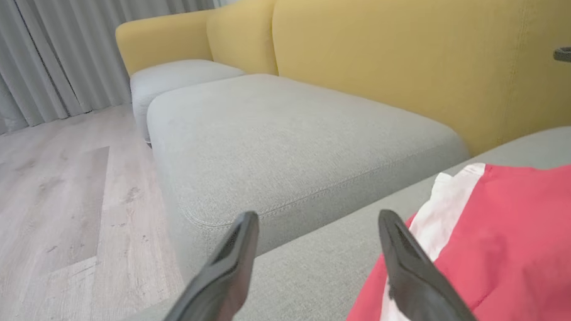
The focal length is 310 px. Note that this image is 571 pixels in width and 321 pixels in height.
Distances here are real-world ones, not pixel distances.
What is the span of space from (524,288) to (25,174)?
2233 millimetres

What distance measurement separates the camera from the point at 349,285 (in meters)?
0.231

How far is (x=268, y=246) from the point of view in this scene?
1.426 ft

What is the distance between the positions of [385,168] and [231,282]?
473 millimetres

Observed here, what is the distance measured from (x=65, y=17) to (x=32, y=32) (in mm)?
286

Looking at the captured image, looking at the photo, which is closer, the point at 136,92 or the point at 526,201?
the point at 526,201

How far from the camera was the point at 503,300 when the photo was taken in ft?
0.407

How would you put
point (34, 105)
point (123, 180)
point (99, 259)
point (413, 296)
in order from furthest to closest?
point (34, 105), point (123, 180), point (99, 259), point (413, 296)

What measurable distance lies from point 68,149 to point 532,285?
2.450 m

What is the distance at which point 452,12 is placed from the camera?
23.77 inches

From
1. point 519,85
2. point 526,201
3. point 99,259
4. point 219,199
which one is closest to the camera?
point 526,201

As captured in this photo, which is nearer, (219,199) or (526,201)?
(526,201)

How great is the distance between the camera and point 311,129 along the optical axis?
0.614m

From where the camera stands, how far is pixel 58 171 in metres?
1.733

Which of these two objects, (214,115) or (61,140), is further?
(61,140)

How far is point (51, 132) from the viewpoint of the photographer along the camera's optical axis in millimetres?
2554

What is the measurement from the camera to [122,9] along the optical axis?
9.786 ft

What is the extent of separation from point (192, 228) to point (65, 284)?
2.262 feet

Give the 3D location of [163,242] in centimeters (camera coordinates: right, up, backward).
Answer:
(-37.7, -25.7, -97.0)

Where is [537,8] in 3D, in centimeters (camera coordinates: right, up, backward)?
(42.5, 26.0, -49.3)

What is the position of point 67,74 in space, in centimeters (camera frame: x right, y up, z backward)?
(-190.9, 75.1, -294.9)

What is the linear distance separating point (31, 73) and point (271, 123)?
3096 mm

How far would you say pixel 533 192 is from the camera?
0.232 m
